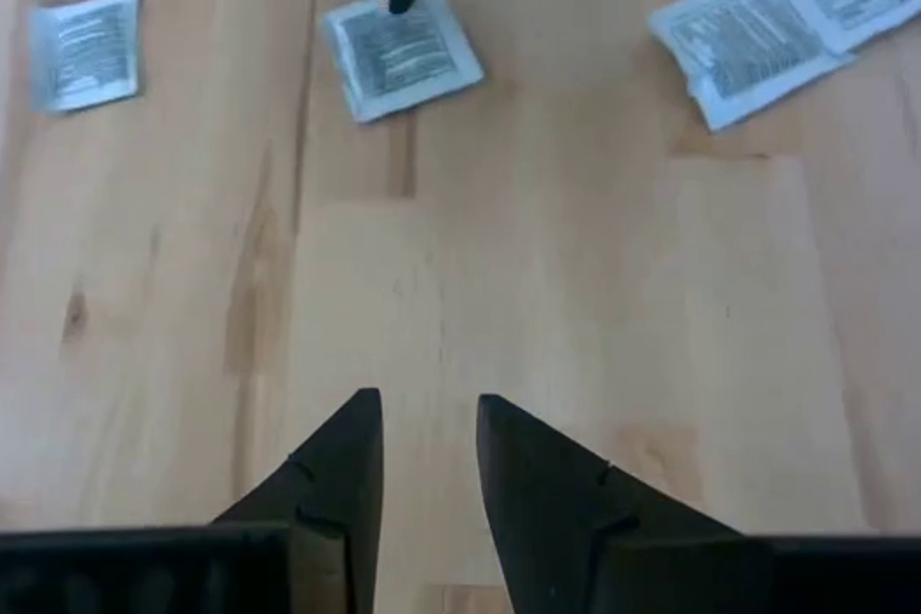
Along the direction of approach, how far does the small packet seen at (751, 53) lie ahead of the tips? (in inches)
Estimated 4.8 inches.
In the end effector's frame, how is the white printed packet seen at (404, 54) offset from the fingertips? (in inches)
You'd move 0.1 inches left, 3.0 inches up and 5.6 inches forward.
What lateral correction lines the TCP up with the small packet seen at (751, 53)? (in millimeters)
120 millimeters right, more or less.
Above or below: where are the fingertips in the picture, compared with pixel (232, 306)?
The fingertips appear below pixel (232, 306) in the picture.
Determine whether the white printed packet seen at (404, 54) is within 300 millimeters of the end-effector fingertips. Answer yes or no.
yes
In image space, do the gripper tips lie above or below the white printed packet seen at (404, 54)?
The gripper tips appear below the white printed packet seen at (404, 54) in the image.
